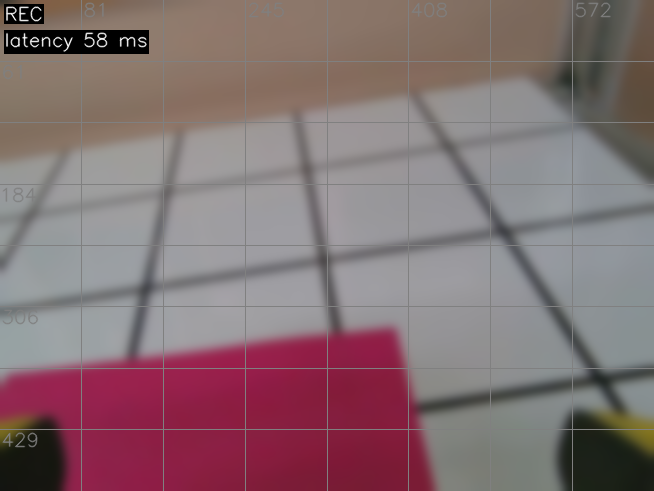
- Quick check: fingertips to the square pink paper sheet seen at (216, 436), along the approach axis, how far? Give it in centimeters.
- 8.7cm
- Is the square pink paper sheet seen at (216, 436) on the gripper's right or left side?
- Left
